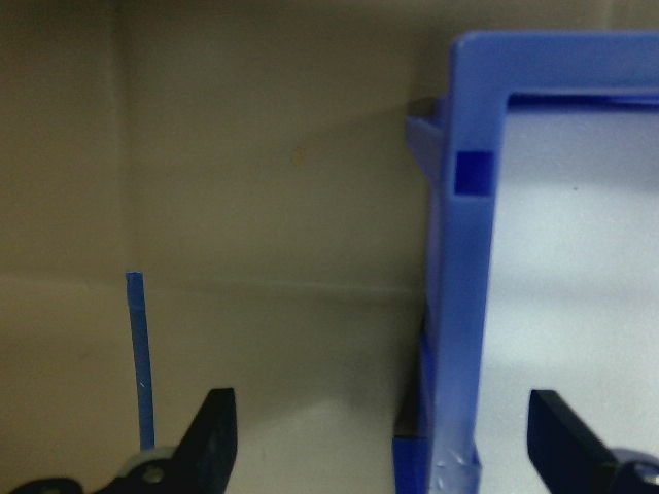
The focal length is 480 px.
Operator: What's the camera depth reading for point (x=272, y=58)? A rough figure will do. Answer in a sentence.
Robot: The distance between the lens and point (x=272, y=58) is 231 millimeters.
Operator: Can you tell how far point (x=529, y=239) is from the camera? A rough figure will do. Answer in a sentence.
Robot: The distance from the camera to point (x=529, y=239) is 245 millimeters.
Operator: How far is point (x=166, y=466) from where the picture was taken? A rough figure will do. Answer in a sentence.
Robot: The camera sees point (x=166, y=466) at a depth of 107 millimeters.
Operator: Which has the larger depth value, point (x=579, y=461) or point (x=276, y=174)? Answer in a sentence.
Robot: Of point (x=579, y=461) and point (x=276, y=174), the more distant from the viewpoint is point (x=276, y=174).
